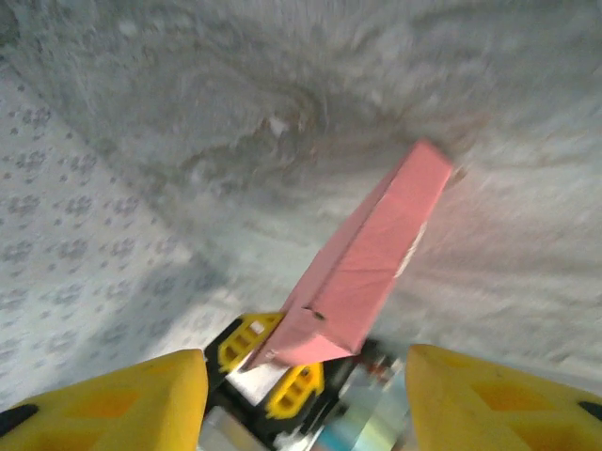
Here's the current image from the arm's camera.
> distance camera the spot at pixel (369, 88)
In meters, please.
0.225 meters
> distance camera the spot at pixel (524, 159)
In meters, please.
0.195 meters
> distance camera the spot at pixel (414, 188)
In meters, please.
0.205 meters
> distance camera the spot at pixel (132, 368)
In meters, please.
0.080 meters
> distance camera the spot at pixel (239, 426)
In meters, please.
0.264 meters
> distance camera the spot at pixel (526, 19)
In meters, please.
0.152 meters
